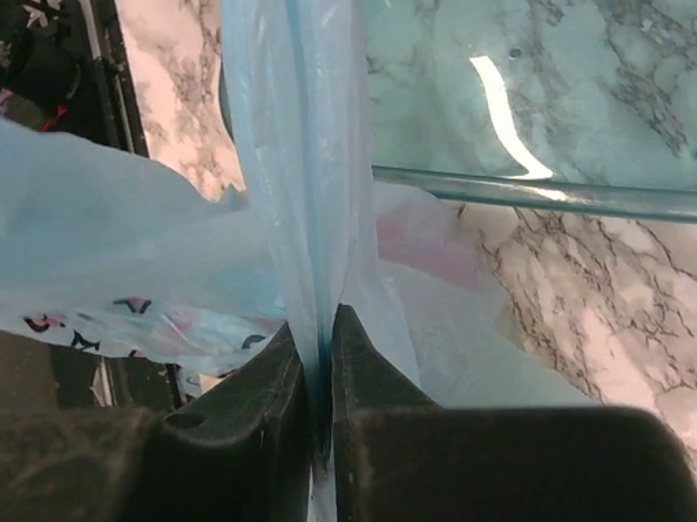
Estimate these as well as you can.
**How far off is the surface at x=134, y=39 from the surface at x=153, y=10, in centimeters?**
The straight-line distance between the surface at x=153, y=10 and the surface at x=134, y=39 is 3.4 centimeters.

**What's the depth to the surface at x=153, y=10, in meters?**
The surface at x=153, y=10 sits 0.523 meters from the camera.

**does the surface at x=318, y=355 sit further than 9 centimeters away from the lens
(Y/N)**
Y

